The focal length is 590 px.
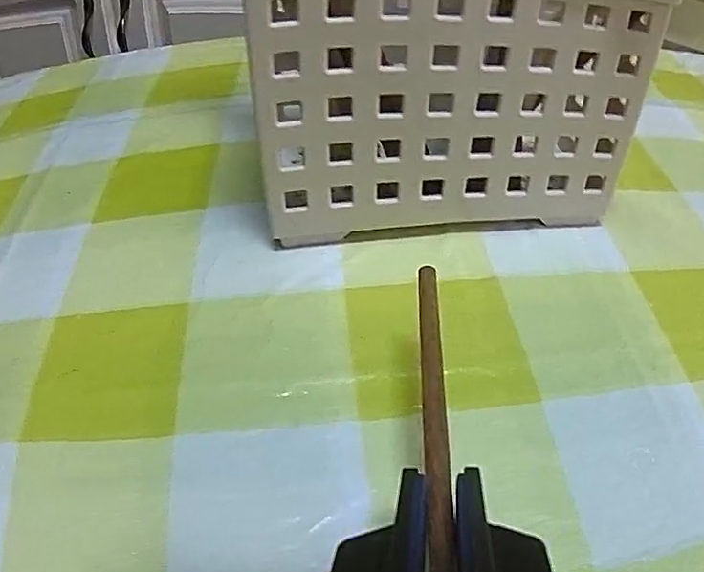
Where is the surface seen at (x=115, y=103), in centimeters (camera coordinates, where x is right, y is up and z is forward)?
(-15.3, 11.7, 34.4)

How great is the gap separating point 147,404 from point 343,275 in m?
0.085

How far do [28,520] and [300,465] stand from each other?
0.087 metres

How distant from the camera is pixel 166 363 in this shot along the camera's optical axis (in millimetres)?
191

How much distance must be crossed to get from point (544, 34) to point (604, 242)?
0.318ft

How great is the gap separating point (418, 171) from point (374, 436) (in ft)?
0.317

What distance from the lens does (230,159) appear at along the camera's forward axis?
28.3cm

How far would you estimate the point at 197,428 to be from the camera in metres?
0.172

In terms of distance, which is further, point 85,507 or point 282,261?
point 282,261

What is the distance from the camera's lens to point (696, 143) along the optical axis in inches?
11.90

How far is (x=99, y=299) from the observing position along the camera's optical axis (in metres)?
0.214

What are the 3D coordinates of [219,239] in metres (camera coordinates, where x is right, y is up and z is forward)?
(-0.054, 0.019, 0.238)

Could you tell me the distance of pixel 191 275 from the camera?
221 mm

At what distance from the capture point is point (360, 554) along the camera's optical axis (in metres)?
0.088

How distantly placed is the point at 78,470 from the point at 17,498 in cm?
2.4

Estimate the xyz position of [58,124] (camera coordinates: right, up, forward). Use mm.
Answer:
(-188, 104, 332)

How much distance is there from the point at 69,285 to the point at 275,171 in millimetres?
98

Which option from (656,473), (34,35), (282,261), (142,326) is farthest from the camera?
(34,35)

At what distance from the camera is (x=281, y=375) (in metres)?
0.186

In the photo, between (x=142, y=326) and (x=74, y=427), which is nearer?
(x=74, y=427)

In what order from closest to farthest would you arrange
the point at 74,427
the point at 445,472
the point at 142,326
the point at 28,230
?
the point at 445,472
the point at 74,427
the point at 142,326
the point at 28,230

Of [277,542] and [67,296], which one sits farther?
[67,296]

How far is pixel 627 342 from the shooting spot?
191 mm
